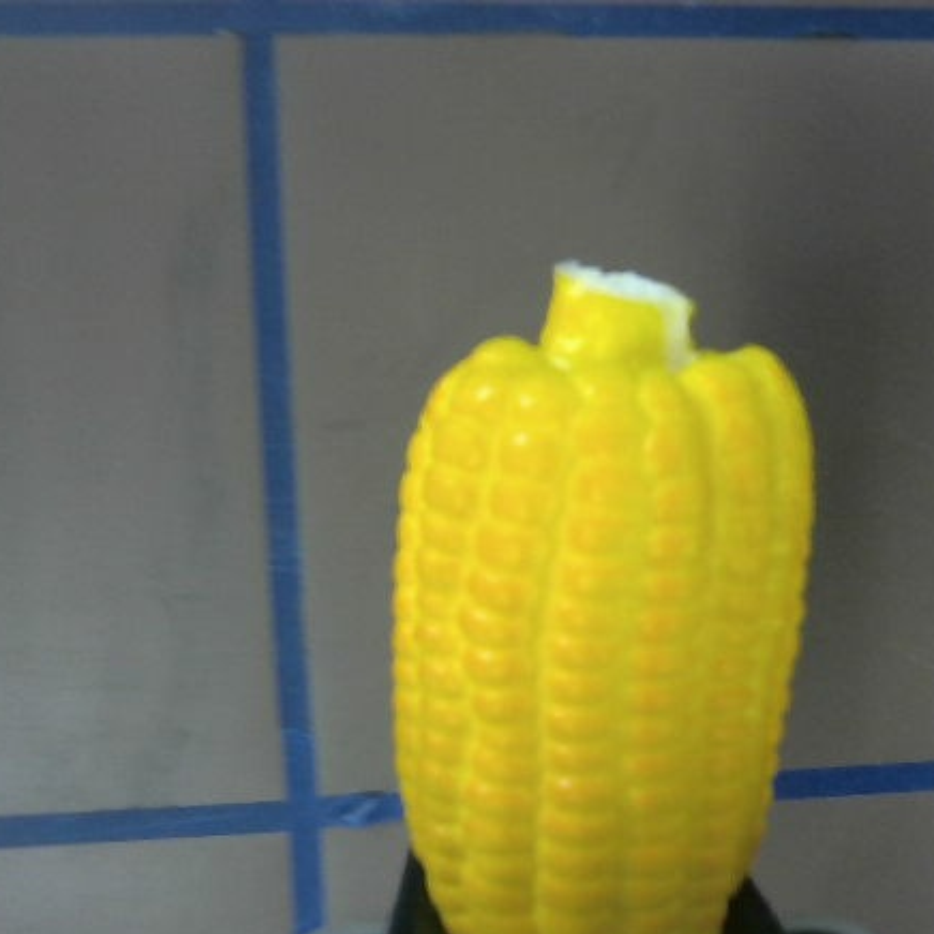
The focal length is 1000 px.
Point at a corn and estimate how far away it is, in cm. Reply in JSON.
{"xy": [603, 534], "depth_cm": 10.1}
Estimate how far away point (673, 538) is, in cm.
10.2
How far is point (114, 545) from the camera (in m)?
0.298
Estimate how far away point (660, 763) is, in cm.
10.7
